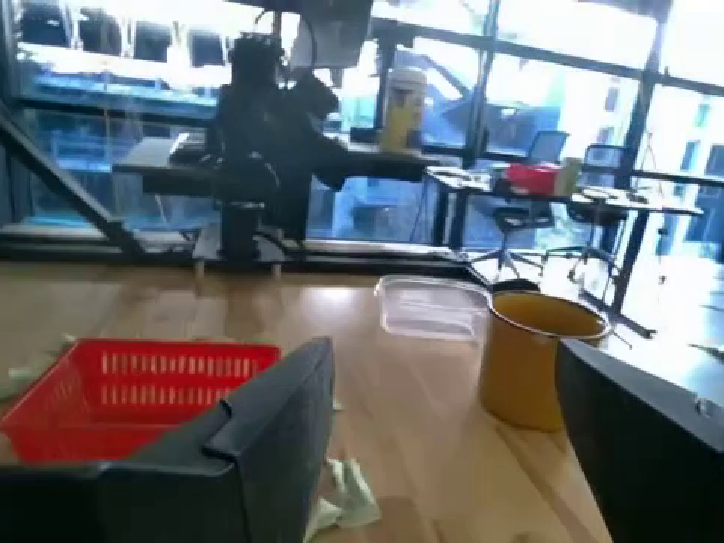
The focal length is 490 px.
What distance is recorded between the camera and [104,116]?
339.8cm

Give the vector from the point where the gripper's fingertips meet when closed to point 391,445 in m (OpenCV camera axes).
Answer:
(0.004, 0.121, 0.283)

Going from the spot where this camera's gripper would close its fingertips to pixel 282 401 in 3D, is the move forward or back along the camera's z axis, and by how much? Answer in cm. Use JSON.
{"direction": "back", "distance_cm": 3.2}

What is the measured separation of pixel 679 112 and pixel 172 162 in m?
4.19

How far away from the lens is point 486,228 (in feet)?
12.30

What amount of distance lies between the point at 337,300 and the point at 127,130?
333.5 cm

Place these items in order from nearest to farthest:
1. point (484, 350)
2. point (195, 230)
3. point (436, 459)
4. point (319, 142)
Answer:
point (436, 459), point (484, 350), point (319, 142), point (195, 230)

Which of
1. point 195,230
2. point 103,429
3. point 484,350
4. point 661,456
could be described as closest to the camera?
point 661,456

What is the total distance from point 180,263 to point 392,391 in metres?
0.42

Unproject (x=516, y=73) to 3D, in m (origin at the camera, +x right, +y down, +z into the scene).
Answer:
(1.174, -1.500, 3.594)

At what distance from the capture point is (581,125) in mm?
3769

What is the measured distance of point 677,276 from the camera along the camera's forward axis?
4.14 meters

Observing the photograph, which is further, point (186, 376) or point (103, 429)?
point (186, 376)

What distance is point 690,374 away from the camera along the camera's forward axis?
2521 mm

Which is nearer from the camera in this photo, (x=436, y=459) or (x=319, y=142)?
(x=436, y=459)

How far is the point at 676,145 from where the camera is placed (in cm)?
392.4

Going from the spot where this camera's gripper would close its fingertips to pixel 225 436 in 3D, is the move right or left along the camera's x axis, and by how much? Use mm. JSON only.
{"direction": "left", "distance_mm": 38}

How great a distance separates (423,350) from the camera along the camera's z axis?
0.56 metres

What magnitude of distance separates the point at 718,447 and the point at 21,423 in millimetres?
354

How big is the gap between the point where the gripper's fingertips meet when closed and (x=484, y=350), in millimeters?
366

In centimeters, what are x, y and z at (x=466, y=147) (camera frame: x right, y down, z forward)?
(82.0, -96.5, 373.2)

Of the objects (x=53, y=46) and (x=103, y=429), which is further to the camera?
(x=53, y=46)

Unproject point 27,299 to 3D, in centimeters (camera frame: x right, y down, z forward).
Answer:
(-37.8, 3.2, 58.8)

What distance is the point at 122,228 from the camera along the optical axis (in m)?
0.72

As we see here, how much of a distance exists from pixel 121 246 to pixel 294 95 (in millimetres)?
335

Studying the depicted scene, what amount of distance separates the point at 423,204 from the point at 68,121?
2428 mm

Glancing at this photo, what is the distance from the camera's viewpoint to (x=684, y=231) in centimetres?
416.5
